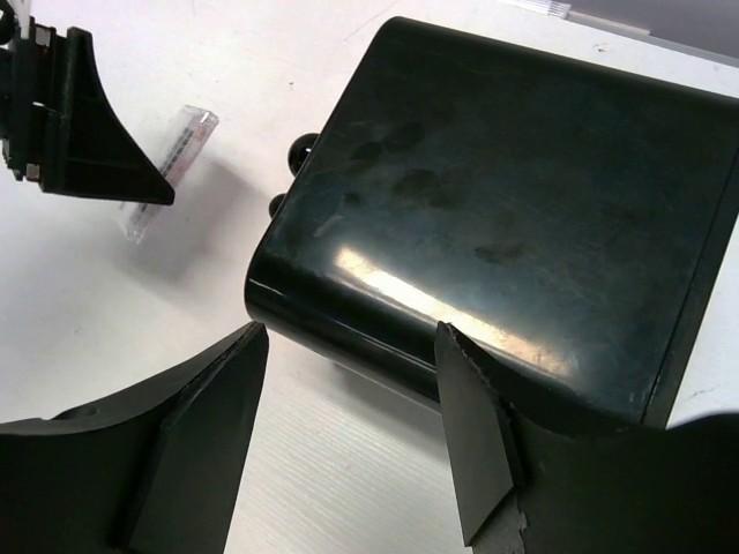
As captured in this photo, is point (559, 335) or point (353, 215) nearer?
point (559, 335)

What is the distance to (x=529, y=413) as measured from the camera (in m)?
0.078

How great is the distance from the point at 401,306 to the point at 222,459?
0.110 meters

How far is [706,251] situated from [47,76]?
14.35 inches

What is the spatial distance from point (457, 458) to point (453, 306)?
89mm

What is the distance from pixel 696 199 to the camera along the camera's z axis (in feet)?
0.615

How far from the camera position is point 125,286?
44.6cm

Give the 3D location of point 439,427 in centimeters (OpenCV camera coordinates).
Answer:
(5.5, 11.3, 35.6)

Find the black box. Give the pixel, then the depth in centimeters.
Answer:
(508,208), 20.2 centimeters

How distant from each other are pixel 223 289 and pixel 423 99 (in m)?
0.275

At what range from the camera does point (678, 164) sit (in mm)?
193

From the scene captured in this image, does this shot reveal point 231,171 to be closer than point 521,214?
No

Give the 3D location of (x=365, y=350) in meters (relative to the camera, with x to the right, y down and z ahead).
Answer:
(-0.002, 0.030, 0.208)

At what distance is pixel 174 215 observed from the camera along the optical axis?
18.03 inches

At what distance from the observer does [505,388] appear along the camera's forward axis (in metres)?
0.092

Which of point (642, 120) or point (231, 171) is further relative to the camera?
point (231, 171)

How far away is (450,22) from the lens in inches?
18.12

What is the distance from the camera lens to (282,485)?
0.366m
